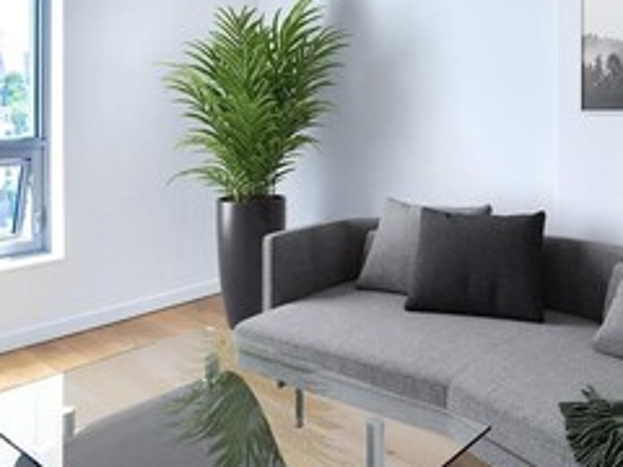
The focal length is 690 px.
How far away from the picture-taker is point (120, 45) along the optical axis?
166 inches

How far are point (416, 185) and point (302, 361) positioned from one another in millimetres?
1535

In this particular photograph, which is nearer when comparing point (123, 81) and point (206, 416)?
point (206, 416)

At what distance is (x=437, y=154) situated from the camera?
3813mm

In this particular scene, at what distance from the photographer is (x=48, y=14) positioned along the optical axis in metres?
4.08

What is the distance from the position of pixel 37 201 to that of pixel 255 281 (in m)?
1.40

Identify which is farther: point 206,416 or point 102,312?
point 102,312

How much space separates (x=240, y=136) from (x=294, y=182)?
1.03 metres

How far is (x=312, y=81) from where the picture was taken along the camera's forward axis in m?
4.12

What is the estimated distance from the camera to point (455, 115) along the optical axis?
3.69m

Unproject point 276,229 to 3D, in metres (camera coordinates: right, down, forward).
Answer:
(-0.16, -0.04, 3.88)

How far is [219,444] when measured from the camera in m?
2.05

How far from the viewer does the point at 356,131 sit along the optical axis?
4254 mm

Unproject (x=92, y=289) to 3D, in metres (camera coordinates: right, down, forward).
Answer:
(-1.25, 0.29, 4.35)

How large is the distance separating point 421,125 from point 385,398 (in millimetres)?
2050

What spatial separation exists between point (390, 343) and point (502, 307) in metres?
0.52

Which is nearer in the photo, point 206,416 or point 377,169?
point 206,416

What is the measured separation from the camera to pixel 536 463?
202 cm

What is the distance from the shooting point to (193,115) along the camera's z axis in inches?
155

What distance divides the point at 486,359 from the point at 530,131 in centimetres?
146

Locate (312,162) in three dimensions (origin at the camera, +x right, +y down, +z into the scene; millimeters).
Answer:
(38, -497, 4578)
